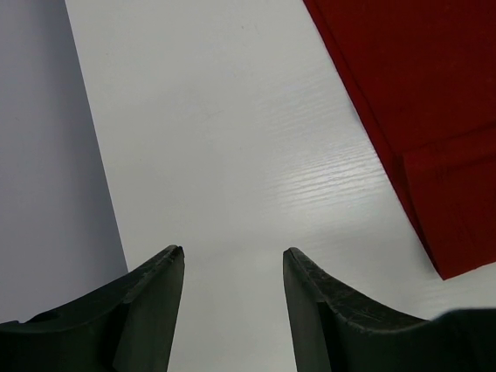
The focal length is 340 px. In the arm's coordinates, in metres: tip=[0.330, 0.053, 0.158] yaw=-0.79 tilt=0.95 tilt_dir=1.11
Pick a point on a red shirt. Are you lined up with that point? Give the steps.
Red shirt: pixel (443, 106)
Going straight down, the gripper lands at: (307, 232)
Offset right in the image ~ 0.097 m
Offset up in the image ~ 0.088 m
Image right, in the arm's axes = (cos(yaw), sin(yaw)) = (cos(-0.79), sin(-0.79)) = (0.704, -0.710)
Image up, in the arm's axes = (-sin(yaw), cos(yaw)) = (0.710, 0.704)
Move = offset right * image right + offset up * image up = 0.097 * (0.704, -0.710) + 0.088 * (0.710, 0.704) = (0.131, -0.007) m
Goal = tip + move = (0.330, 0.053) + (0.131, -0.007) = (0.461, 0.046) m
Distance to move = sqrt(0.131**2 + (-0.007)**2) = 0.131 m
Lined up (within 0.02 m)? 0.131 >= 0.02, so no
